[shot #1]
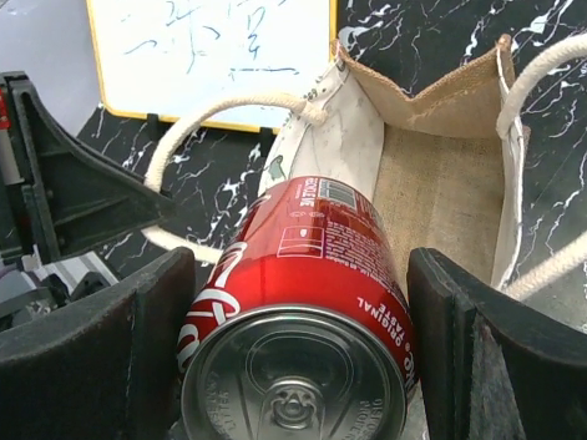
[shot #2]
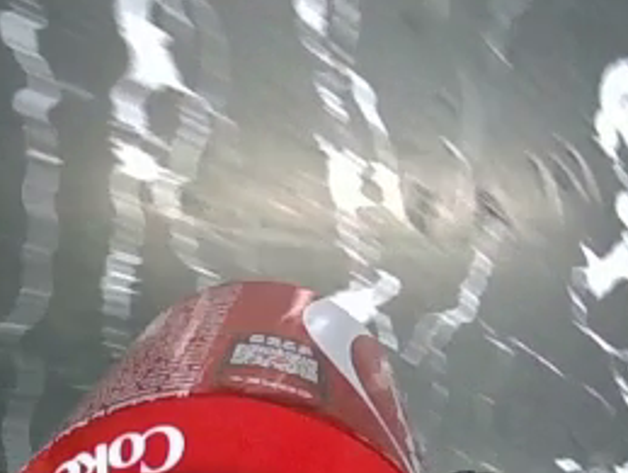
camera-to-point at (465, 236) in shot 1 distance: 41.5 centimetres.
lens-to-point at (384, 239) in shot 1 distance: 15.7 centimetres.
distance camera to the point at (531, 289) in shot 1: 22.0 centimetres.
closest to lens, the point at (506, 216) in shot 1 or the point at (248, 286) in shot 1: The point at (248, 286) in shot 1.
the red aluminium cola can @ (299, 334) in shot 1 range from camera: 11.0 centimetres.
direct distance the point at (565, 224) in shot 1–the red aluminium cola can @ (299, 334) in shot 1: 35.3 centimetres.
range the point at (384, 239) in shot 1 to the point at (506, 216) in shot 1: 24.1 centimetres.
